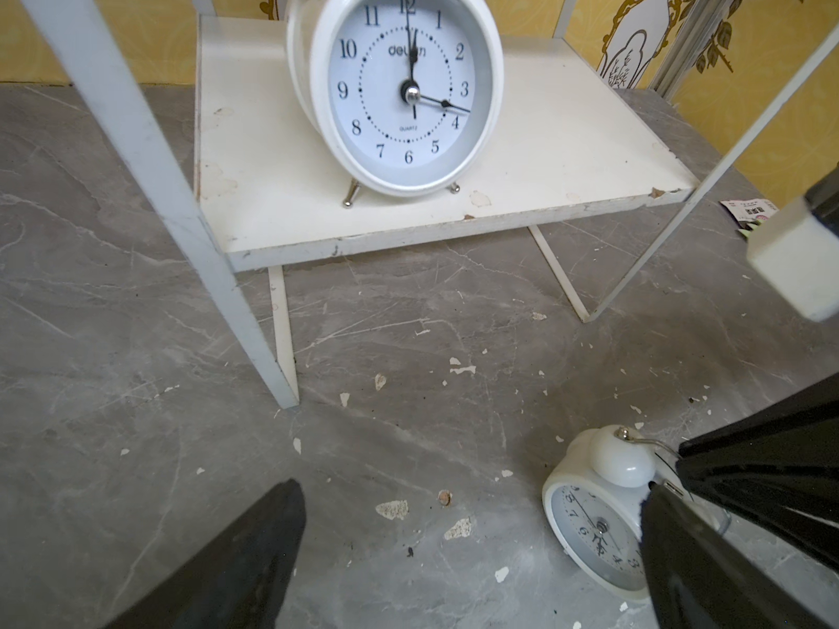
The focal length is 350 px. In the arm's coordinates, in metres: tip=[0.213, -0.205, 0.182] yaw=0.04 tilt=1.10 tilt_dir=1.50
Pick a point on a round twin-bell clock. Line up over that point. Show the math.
Round twin-bell clock: pixel (396, 68)
Spot straight below the gripper: (410, 544)
Error right in the image ~ -0.034 m
Error up in the image ~ 0.128 m
Image right, in the arm's axes = (cos(yaw), sin(yaw)) = (cos(0.04), sin(0.04)) = (0.999, 0.040)
Image up, in the arm's axes = (-sin(yaw), cos(yaw)) = (-0.040, 0.999)
Move = error right * image right + error up * image up = -0.034 * (0.999, 0.040) + 0.128 * (-0.040, 0.999) = (-0.039, 0.127) m
Goal = tip + move = (0.213, -0.205) + (-0.039, 0.127) = (0.174, -0.078) m
Distance to move = sqrt((-0.039)**2 + 0.127**2) = 0.133 m
Lined up before the move (within 0.02 m)? 0.133 >= 0.02, so no
